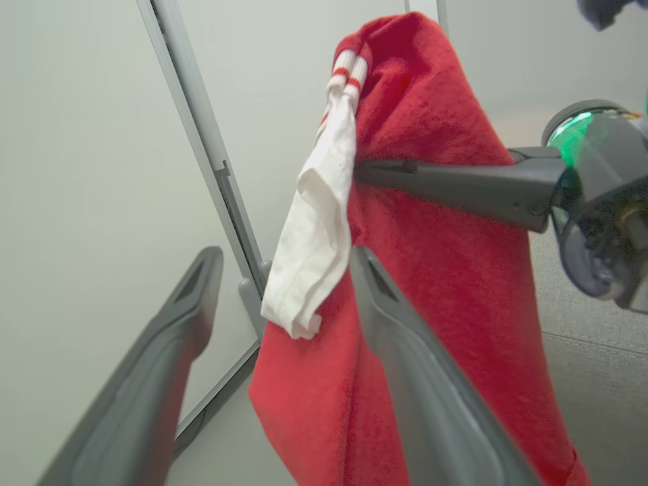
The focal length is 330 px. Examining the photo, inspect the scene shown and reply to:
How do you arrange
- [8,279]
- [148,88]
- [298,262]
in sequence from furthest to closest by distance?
[148,88] → [8,279] → [298,262]

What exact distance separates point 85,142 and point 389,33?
0.504 metres

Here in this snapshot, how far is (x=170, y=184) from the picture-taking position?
57.8 centimetres

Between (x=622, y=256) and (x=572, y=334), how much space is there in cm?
24.6

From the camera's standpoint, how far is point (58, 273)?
0.445 metres

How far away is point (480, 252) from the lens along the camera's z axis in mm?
160

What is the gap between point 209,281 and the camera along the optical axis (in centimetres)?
8.8

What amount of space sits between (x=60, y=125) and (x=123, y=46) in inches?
6.67

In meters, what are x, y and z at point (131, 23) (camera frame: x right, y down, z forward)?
(-0.313, -0.359, 0.490)

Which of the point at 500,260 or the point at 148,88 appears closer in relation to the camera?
the point at 500,260

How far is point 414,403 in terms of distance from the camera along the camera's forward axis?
67 mm

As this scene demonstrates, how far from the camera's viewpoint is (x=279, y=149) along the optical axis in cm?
80.6

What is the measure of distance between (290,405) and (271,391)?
0.017 meters

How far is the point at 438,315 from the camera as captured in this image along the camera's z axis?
17.0 centimetres

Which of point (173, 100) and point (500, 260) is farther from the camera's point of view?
point (173, 100)

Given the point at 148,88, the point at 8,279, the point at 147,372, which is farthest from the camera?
the point at 148,88

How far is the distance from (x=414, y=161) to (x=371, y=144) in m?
0.021

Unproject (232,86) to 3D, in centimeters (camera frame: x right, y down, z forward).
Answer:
(-19.3, -33.2, 67.2)

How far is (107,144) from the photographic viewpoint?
0.483 meters

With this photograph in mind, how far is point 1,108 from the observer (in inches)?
14.62

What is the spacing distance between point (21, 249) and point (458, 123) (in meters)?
0.541

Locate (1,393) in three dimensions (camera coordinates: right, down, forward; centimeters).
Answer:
(-43.7, 20.6, 39.9)
